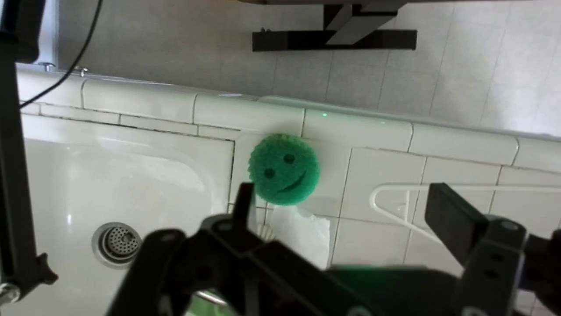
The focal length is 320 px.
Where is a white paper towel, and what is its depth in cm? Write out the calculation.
Location: (302, 235)
Edge pixels: (269, 219), (329, 246)
Span in the image = sqrt((329 - 269)^2 + (246 - 219)^2) = 66 px
Real span ≈ 9.7 cm
Distance from the camera = focal length * real span / span in the image = 320 * 9.7 / 66 = 47.0 cm
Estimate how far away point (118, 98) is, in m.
0.45
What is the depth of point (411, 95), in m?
1.33
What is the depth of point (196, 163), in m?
0.47
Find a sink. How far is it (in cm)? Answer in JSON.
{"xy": [131, 175], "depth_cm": 66.5}
